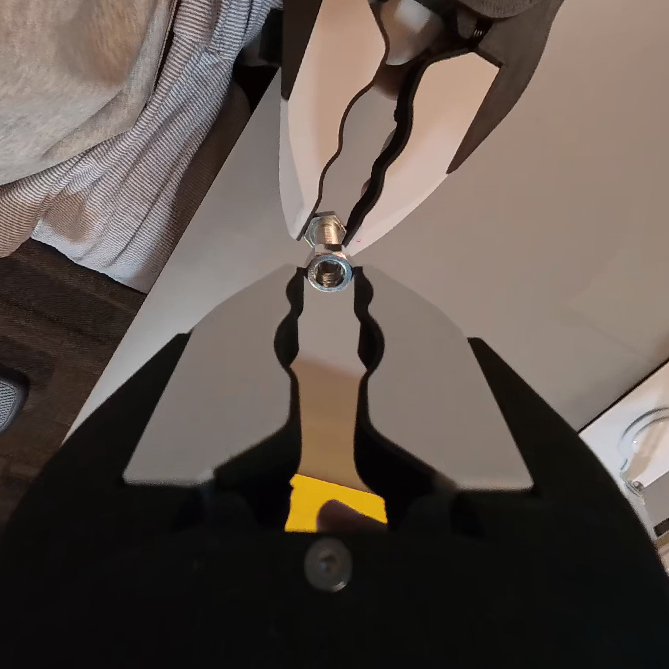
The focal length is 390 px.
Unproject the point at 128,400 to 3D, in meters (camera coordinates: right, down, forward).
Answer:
(-0.041, 0.012, 0.079)

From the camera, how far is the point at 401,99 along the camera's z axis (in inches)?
5.79

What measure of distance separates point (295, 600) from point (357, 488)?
0.466 metres

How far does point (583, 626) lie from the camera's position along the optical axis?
5.0cm

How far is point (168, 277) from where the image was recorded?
315 millimetres

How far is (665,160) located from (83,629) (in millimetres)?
425

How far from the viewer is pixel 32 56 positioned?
0.164 metres

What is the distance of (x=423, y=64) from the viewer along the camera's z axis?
134mm

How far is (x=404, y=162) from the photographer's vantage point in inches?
5.91

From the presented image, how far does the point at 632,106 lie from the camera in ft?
0.908

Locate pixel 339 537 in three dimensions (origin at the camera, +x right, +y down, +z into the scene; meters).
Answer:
(0.001, 0.027, 0.057)

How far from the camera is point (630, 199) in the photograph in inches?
12.56

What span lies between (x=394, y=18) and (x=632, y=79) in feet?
0.768

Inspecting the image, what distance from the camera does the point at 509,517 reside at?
0.209 ft

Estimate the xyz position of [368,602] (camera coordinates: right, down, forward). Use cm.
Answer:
(0.4, 3.1, 5.1)
